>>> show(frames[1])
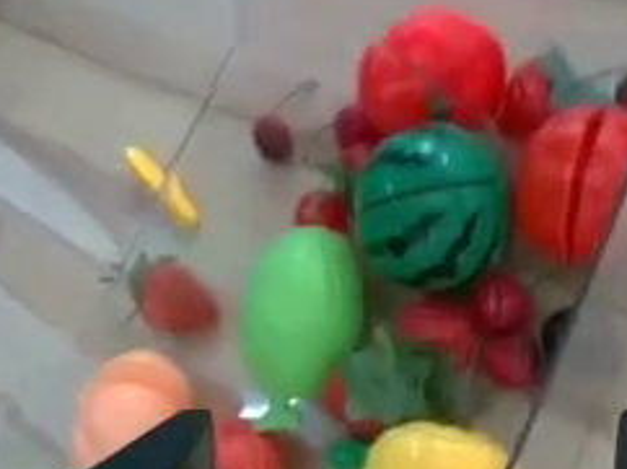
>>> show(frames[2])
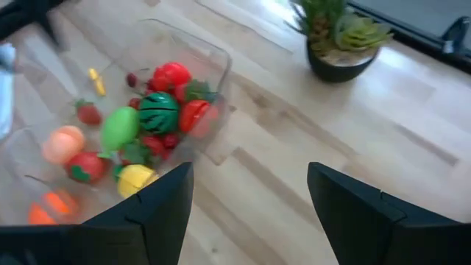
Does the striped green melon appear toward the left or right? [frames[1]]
right
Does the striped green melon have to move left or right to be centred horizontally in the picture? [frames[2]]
right
